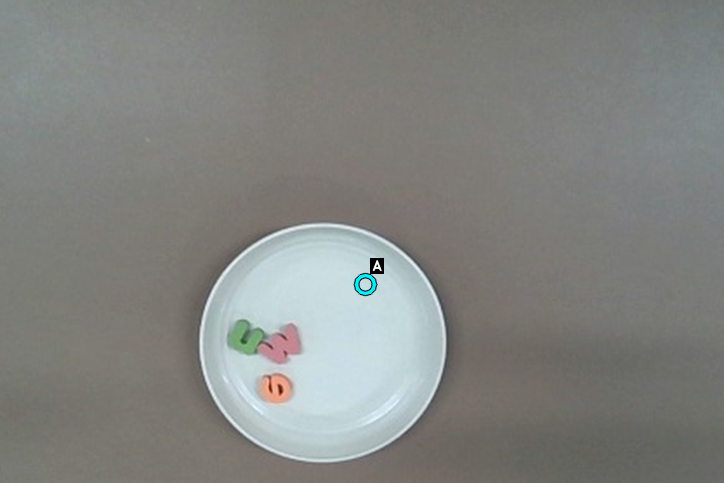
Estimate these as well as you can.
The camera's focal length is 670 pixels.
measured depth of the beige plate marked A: 22 inches
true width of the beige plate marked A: 8 inches
